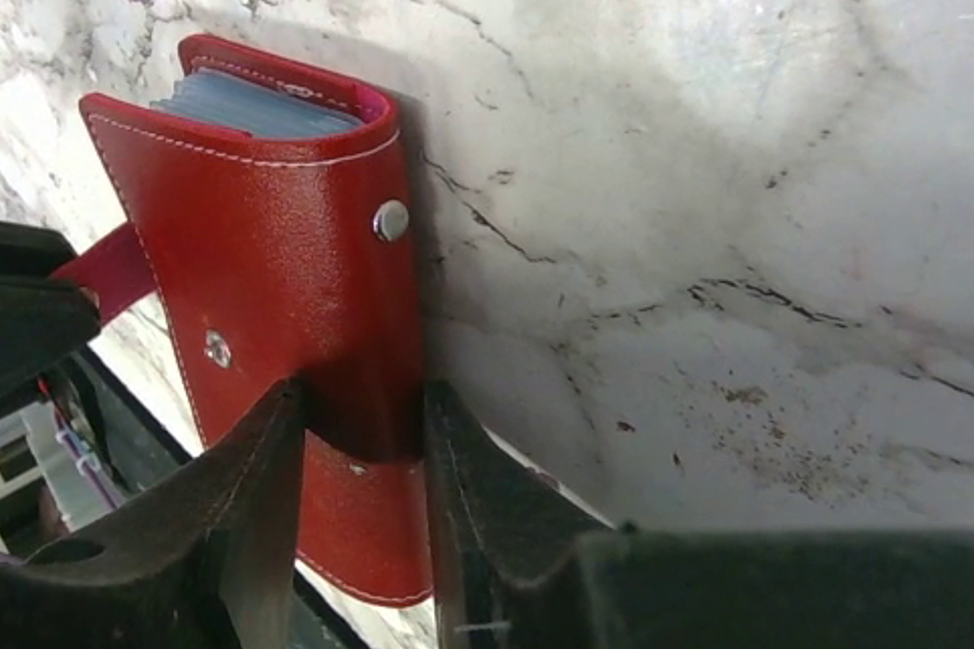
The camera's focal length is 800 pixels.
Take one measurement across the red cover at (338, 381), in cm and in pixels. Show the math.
True size: about 12.2 cm
Edges: (213, 37), (418, 600)
Size in pixels = sqrt((418 - 213)^2 + (600 - 37)^2) = 599 px
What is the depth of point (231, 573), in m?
0.08
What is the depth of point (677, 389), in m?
0.11
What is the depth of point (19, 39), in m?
0.26
